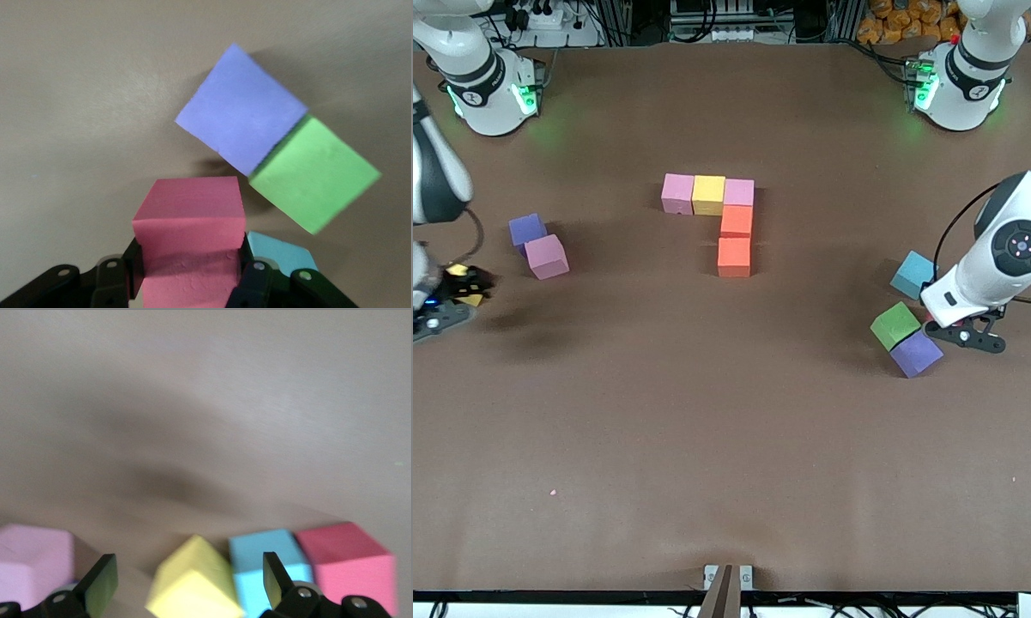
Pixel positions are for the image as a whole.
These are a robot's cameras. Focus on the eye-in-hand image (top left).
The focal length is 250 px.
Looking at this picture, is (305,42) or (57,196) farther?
(57,196)

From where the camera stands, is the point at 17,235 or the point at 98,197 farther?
the point at 17,235

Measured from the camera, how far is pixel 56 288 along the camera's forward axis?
96 millimetres

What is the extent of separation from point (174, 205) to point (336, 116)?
156 mm

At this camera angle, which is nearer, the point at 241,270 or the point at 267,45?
the point at 241,270

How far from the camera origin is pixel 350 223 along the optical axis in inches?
9.18

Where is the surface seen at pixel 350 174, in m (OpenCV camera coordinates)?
(0.092, 0.011, 0.160)

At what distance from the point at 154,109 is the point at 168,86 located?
0.94 inches

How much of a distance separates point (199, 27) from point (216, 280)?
18.4cm

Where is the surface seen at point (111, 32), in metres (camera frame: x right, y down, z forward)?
(-0.080, -0.104, 0.207)

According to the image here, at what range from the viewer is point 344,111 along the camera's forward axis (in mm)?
206

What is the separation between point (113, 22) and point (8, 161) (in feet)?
0.580

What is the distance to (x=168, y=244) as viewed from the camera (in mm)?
131

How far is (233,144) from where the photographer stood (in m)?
0.163

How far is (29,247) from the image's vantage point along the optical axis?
0.279 metres

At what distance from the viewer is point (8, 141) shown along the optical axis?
0.245 meters

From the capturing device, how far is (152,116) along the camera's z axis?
0.223 metres
